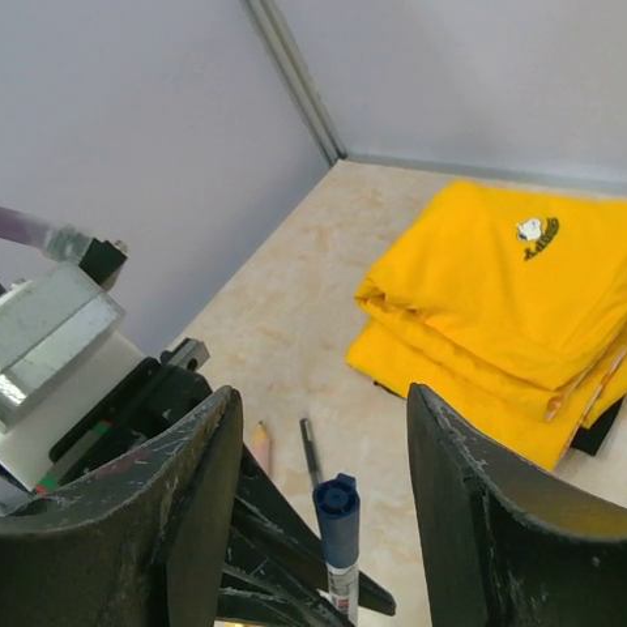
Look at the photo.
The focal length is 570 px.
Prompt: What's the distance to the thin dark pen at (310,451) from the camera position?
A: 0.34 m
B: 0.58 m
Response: B: 0.58 m

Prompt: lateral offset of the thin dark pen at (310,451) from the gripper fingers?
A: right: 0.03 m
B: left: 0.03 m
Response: B: left: 0.03 m

